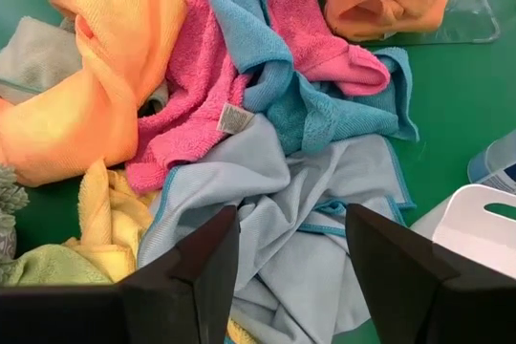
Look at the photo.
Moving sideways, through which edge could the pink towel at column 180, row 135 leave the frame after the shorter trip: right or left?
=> left
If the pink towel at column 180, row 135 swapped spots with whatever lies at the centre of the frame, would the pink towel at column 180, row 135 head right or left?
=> right
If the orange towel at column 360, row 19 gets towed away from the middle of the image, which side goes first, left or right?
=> right
